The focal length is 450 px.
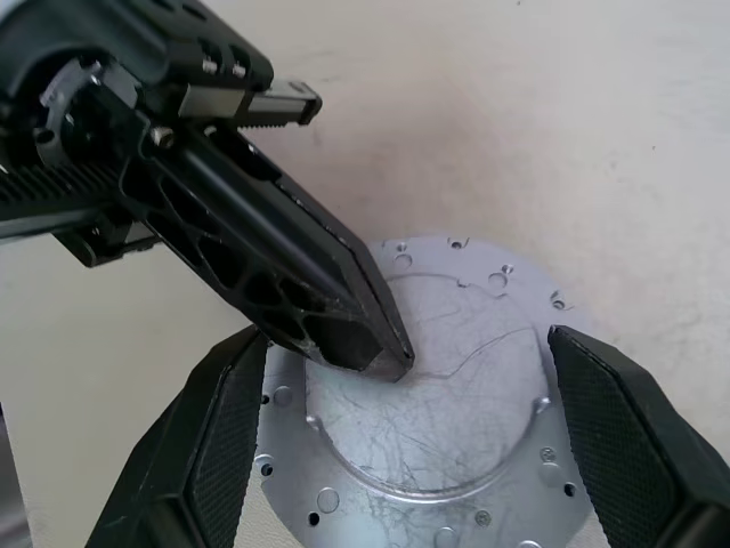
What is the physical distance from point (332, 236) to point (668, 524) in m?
0.073

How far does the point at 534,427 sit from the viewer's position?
0.313 ft

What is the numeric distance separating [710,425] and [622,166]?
100 millimetres

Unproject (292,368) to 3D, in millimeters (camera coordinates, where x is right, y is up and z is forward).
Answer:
(-16, -23, 106)

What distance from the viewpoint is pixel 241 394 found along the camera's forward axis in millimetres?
82

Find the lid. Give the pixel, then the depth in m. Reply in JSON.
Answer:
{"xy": [445, 399], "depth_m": 0.098}

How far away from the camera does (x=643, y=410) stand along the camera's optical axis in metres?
0.071

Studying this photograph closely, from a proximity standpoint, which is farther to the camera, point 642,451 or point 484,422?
point 484,422

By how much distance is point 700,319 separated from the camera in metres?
0.141

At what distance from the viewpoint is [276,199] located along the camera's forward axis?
9.2 cm

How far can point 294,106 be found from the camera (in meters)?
0.135

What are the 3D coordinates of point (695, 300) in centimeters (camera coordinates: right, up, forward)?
(10.8, -1.1, 14.4)

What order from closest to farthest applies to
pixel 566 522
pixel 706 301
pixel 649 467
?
pixel 649 467, pixel 566 522, pixel 706 301

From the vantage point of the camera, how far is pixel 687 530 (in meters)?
0.060

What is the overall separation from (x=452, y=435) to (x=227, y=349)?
0.049m

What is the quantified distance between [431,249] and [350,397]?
0.146 feet

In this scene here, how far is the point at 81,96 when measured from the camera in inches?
3.50

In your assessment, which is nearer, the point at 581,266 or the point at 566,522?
the point at 566,522
